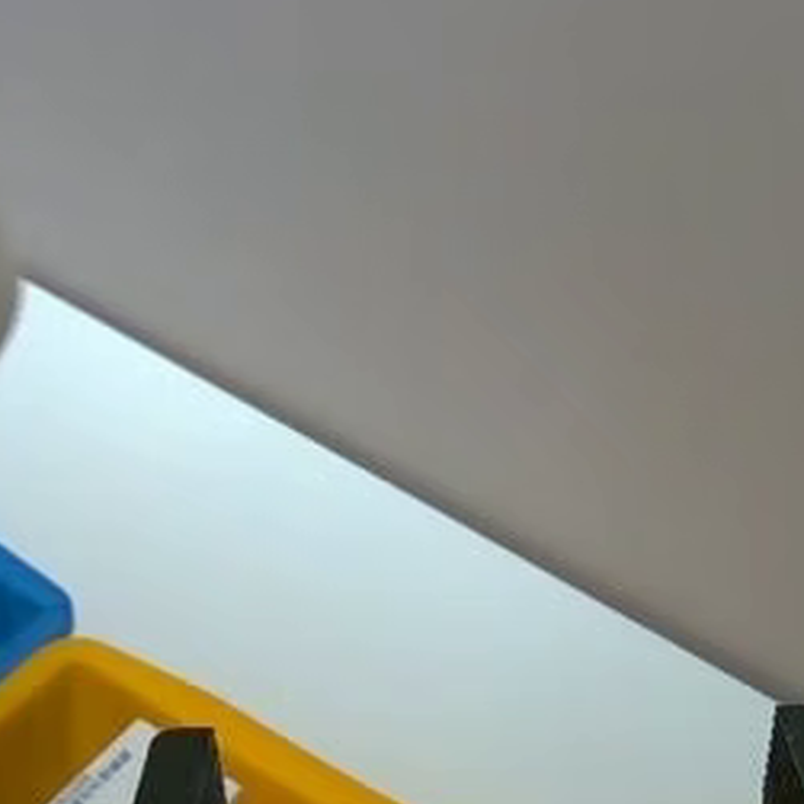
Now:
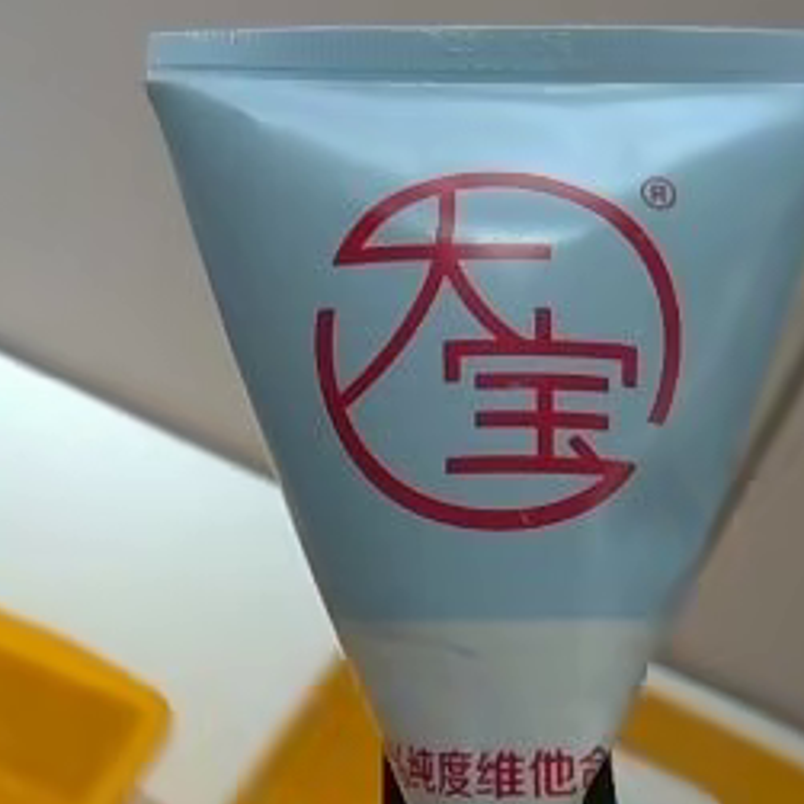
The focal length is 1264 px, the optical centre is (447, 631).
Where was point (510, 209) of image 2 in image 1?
out of view
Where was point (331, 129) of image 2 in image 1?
out of view
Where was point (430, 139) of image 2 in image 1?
out of view
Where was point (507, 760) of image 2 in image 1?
out of view
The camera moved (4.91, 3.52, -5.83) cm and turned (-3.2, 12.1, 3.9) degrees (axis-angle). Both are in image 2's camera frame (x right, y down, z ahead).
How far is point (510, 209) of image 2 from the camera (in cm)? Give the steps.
Same point in image 1: out of view, so can't triangulate
Depth by eye ≈ 12.3 cm
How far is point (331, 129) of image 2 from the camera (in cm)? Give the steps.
Same point in image 1: out of view, so can't triangulate
Depth by eye ≈ 12.6 cm
